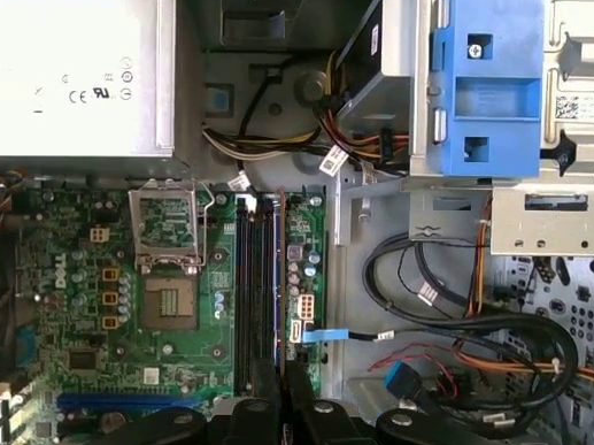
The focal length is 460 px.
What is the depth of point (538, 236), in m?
0.20
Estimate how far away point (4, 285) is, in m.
0.29
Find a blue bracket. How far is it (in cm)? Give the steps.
Position in the image: (490, 50)
Endpoints: (440, 78), (542, 80)
Apparent span = √((542 - 440)² + (80 - 78)²) = 102 px
True span ≈ 4.2 cm
Distance from the camera = focal length · true span / apparent span = 460 · 4.2 / 102 = 18.9 cm
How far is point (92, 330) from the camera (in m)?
0.35
